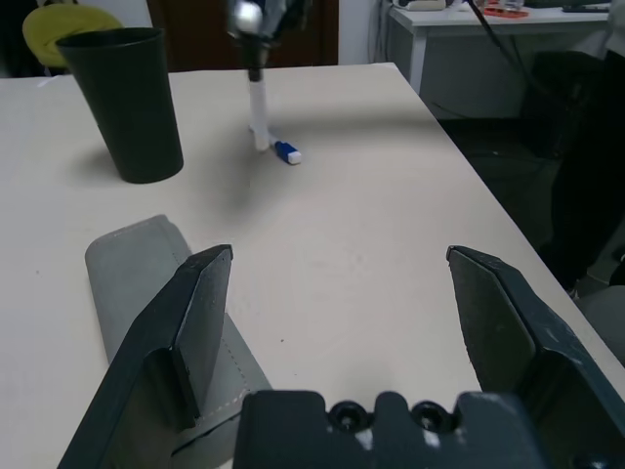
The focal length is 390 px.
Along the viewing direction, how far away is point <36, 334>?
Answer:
0.215 metres
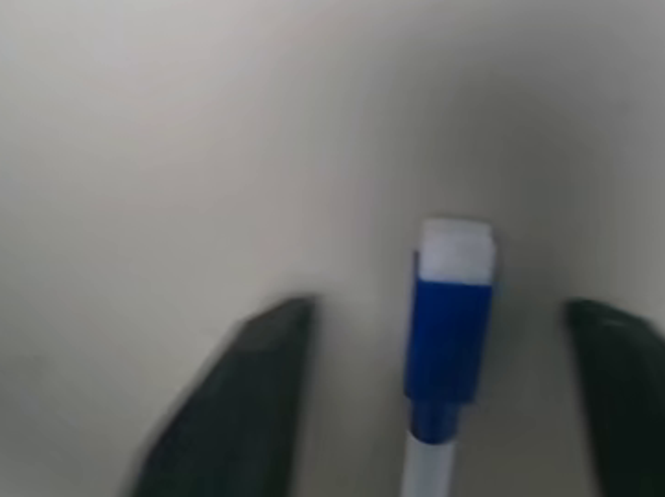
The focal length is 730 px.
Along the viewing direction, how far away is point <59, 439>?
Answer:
0.152 metres
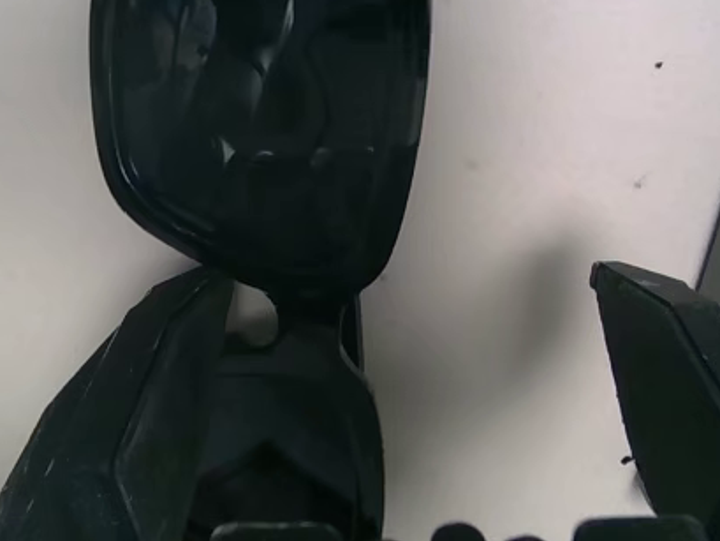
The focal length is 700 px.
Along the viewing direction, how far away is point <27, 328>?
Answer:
0.131 metres
